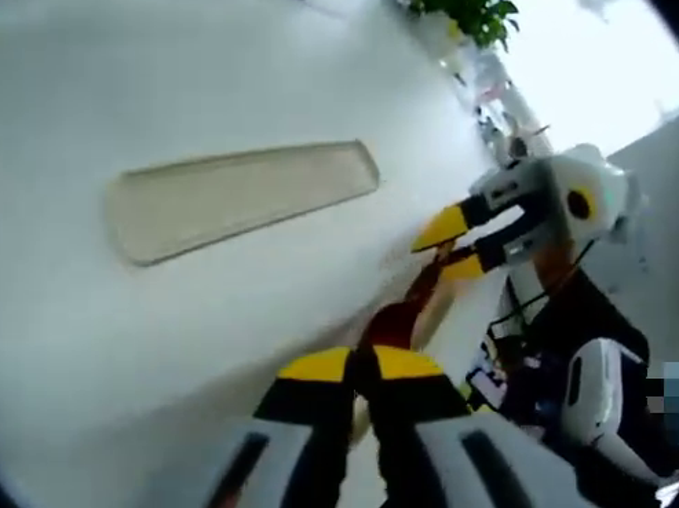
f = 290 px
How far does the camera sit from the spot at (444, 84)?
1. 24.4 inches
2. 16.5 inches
1
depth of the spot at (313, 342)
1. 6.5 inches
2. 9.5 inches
1
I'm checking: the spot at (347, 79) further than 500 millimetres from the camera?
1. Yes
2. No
2
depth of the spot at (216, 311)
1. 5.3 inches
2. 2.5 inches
1
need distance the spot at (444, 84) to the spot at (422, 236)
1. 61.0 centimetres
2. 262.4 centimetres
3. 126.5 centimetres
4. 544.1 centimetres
1
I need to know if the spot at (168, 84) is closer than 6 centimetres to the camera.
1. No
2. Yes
1
